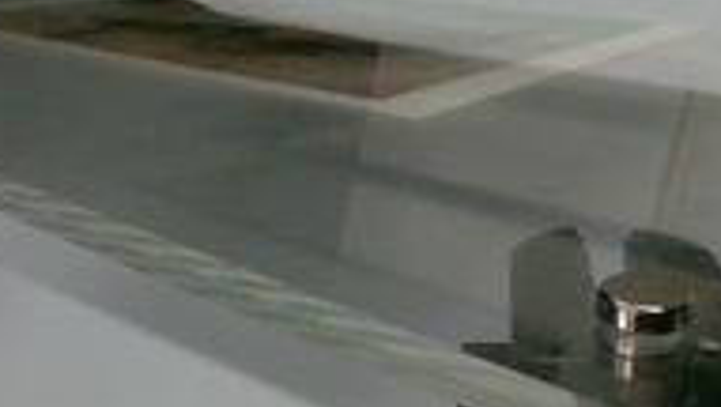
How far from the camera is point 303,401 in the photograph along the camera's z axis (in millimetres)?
206

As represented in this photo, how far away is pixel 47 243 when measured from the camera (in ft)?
0.99

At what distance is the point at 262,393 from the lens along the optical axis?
21.3 centimetres

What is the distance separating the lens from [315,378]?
21.1 centimetres

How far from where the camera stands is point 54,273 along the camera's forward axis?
287 mm
